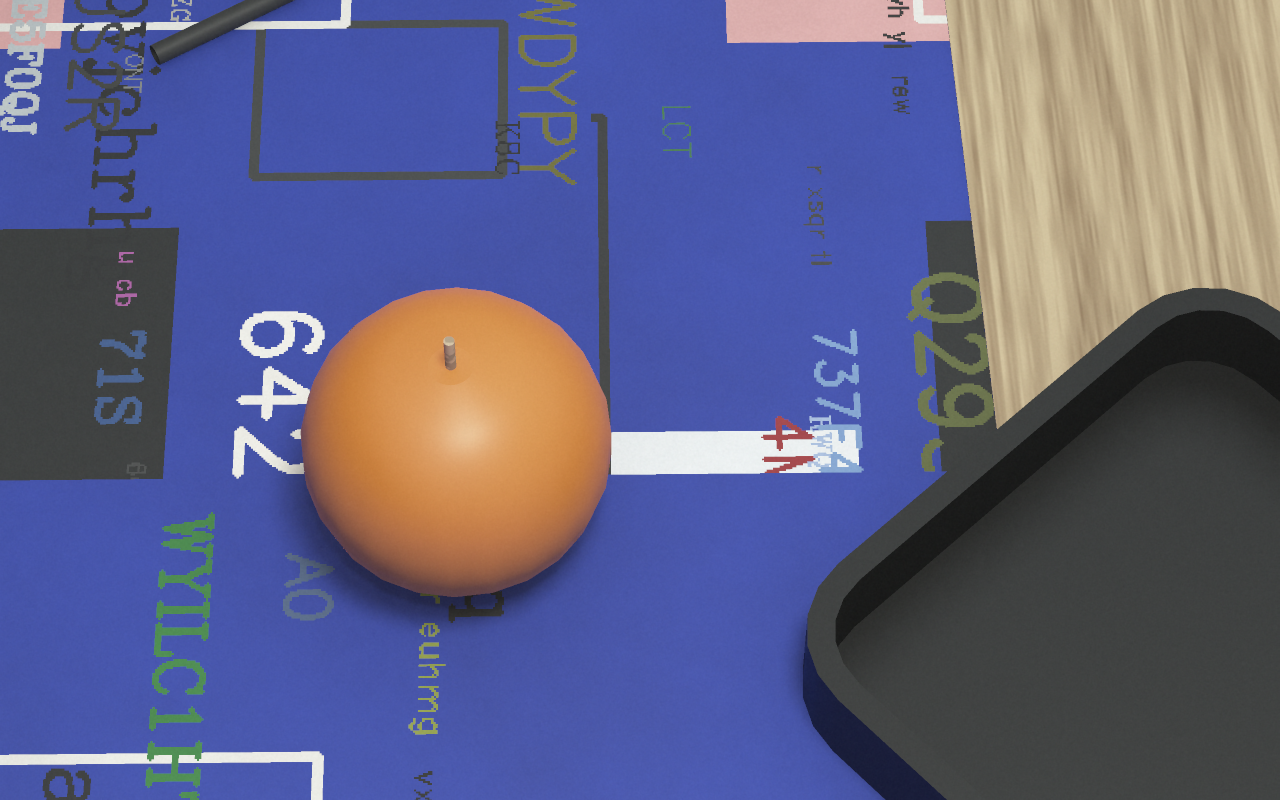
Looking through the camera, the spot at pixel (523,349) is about 83.0 centimeters away.
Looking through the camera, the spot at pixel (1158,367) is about 89.6 centimeters away.
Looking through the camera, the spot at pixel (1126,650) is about 85.6 centimeters away.
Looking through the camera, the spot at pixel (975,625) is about 86.0 centimeters away.
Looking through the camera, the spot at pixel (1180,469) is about 88.2 centimeters away.
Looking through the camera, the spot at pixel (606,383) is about 89.9 centimeters away.
